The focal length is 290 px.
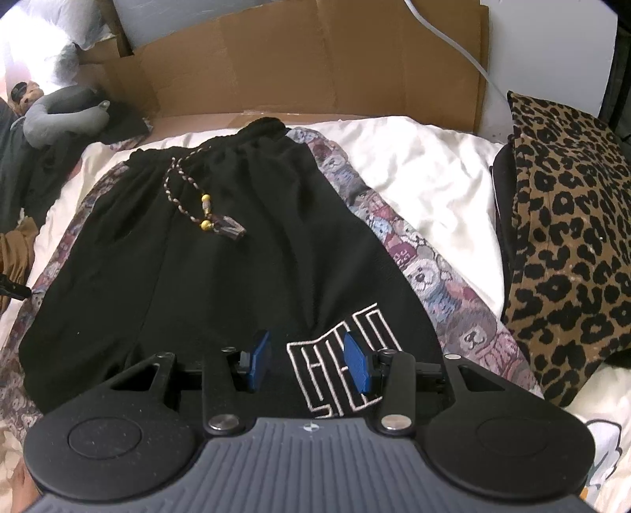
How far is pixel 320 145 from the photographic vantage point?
343 millimetres

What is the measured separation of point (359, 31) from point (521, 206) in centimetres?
32.4

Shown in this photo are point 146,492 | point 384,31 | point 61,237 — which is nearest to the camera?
point 146,492

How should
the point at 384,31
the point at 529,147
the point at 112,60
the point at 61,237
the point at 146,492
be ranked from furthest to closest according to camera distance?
the point at 112,60
the point at 61,237
the point at 384,31
the point at 529,147
the point at 146,492

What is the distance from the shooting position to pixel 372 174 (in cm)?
33.0

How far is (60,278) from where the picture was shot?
0.333m

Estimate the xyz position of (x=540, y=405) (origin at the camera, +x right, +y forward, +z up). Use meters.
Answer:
(0.057, 0.052, -0.034)

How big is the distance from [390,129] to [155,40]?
57.7cm

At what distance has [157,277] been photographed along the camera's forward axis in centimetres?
28.2

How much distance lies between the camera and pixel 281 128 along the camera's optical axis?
383 mm

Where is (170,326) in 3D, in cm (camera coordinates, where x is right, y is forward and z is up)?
(-13.3, 24.8, -5.3)

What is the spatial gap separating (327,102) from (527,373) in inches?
18.73

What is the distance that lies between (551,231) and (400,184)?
0.176 metres

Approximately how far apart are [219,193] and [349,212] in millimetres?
165

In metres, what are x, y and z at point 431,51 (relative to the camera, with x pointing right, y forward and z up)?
(0.158, 0.289, 0.290)

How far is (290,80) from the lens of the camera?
17.13 inches

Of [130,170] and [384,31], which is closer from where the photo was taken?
[384,31]

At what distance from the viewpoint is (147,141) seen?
0.584 metres

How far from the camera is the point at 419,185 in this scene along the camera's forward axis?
304mm

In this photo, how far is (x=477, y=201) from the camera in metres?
0.271

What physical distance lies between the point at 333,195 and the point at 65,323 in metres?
0.389

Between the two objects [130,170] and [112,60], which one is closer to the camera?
[130,170]

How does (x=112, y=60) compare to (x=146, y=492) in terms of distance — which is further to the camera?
(x=112, y=60)
